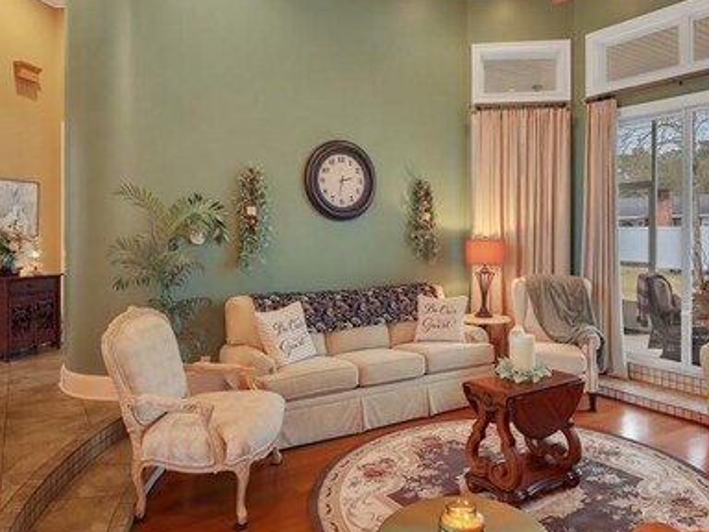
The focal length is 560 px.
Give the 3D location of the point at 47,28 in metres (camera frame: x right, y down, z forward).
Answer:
(-3.28, -2.58, 6.28)

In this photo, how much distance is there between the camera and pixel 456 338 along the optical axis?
513cm

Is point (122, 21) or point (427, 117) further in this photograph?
point (427, 117)

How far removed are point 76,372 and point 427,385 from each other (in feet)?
8.98

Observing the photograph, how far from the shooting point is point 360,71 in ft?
17.9

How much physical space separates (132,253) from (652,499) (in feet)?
13.1

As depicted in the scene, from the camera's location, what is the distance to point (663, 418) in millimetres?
4561

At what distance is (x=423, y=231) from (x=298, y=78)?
77.8 inches

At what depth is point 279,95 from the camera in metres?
5.06

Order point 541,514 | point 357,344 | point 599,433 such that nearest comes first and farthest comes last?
point 541,514
point 599,433
point 357,344

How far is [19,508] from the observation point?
277cm

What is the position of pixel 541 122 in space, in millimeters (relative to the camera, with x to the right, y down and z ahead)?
(1993, -1518, 5678)

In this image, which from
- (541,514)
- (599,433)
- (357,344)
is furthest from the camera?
(357,344)

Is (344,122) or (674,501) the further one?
(344,122)

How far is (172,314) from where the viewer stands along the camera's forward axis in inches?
172

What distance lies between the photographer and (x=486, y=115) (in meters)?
5.91

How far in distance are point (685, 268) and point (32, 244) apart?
21.1 feet

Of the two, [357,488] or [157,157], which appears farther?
[157,157]

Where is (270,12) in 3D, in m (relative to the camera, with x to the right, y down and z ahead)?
(-0.74, -2.28, 4.98)

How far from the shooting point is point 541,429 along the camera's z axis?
134 inches

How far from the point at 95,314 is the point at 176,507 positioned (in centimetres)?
189

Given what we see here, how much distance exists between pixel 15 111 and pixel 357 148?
3.54 m

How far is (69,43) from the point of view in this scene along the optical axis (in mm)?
4645
